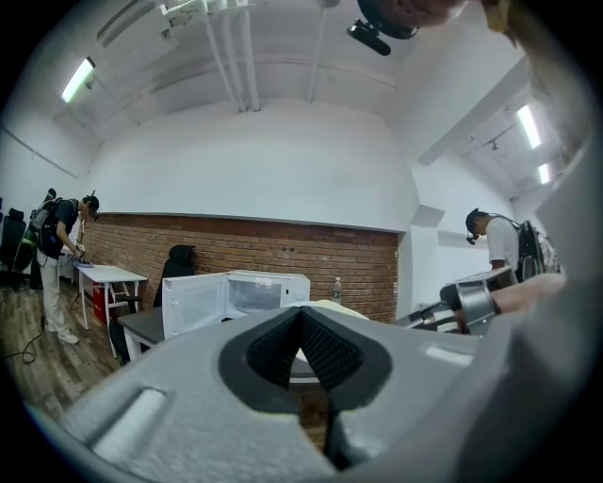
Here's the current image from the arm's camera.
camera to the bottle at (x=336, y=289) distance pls 1.13 m
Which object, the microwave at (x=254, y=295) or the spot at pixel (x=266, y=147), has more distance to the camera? The spot at pixel (x=266, y=147)
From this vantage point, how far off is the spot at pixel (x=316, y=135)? 1.32 m
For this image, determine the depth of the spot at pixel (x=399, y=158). 1.34 m
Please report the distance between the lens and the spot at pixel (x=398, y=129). 1.35 m
